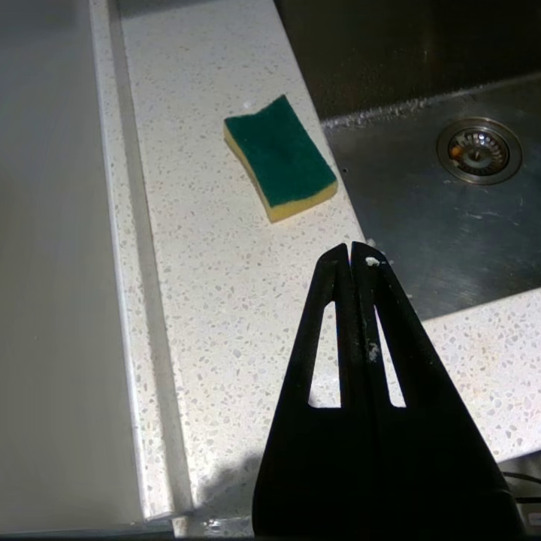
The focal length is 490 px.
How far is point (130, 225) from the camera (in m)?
0.35
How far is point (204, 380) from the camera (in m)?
0.34
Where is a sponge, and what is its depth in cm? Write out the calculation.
Location: (268, 140)
Opposite edges: (249, 174), (310, 140)
Size in the image = sqrt((310 - 249)**2 + (174 - 140)**2) = 70 px
Real size ~ 5.7 cm
Distance = focal length * real size / size in the image = 490 * 5.7 / 70 = 39.9 cm
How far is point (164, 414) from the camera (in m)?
0.30
